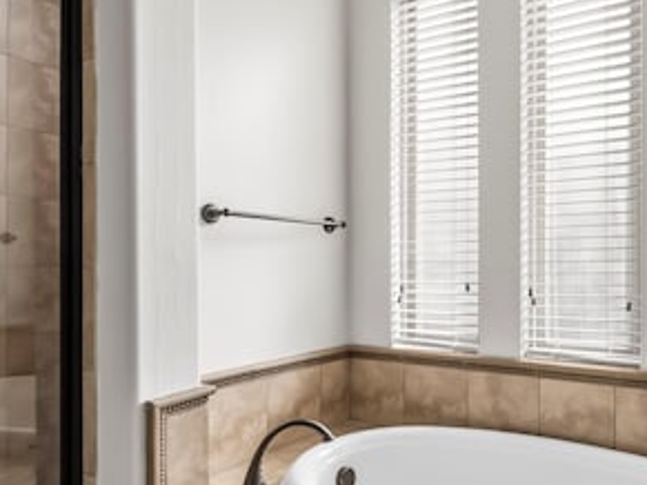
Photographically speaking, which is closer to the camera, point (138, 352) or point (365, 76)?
point (138, 352)

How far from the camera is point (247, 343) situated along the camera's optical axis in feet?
7.12

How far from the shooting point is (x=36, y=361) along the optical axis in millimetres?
1671

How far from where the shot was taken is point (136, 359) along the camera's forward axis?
5.18 feet

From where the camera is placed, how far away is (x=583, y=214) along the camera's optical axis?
195 centimetres

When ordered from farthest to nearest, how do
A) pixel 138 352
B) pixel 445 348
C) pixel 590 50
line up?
pixel 445 348, pixel 590 50, pixel 138 352

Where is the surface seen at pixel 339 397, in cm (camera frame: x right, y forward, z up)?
(8, 250, -63)

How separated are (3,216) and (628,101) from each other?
182cm

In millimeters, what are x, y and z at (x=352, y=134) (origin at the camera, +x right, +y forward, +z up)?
(138, 2571, 452)

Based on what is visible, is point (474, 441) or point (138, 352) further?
point (474, 441)

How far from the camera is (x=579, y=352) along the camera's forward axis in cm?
197

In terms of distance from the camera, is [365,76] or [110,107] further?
[365,76]

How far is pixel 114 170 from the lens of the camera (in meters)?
1.63

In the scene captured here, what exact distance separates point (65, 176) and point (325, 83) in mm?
1134

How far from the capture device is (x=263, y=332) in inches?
87.5

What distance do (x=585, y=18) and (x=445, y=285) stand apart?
3.54 feet

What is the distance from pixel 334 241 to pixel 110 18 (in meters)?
1.20

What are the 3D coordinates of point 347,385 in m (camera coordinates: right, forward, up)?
(0.12, 2.55, -0.60)

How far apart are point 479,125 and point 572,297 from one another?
0.71 metres

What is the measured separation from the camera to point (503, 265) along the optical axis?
212cm

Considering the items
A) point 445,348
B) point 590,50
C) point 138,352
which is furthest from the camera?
point 445,348

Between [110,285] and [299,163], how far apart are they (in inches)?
36.8

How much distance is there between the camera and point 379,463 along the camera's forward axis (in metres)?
2.00
